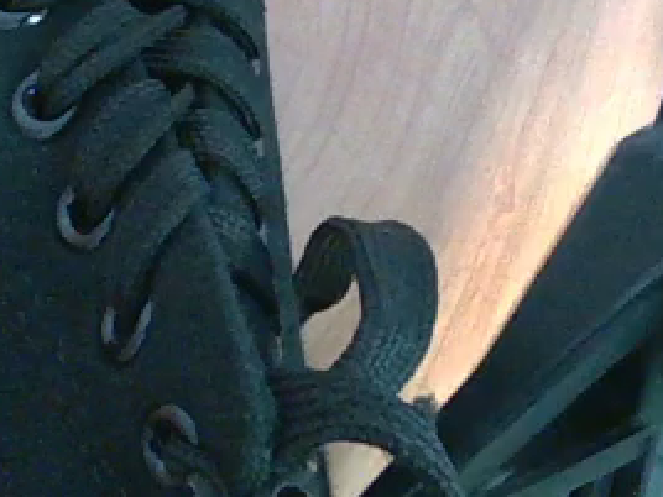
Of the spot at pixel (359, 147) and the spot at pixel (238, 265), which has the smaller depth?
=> The spot at pixel (238, 265)
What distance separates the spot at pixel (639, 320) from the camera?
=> 0.145 m
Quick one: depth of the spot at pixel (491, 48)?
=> 0.302 m
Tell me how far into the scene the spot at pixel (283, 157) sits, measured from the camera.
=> 0.220 m
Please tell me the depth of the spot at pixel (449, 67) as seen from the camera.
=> 0.281 m
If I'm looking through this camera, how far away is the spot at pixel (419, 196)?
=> 0.255 m
